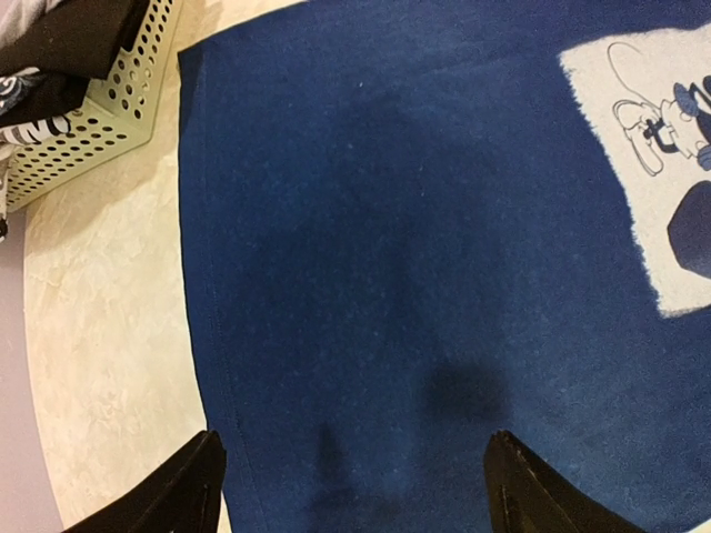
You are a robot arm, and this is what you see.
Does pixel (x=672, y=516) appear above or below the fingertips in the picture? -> below
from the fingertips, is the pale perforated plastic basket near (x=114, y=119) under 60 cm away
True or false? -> true
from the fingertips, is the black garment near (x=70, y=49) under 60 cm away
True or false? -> true
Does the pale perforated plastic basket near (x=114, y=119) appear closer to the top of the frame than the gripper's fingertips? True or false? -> true
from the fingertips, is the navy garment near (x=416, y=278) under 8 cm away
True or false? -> false
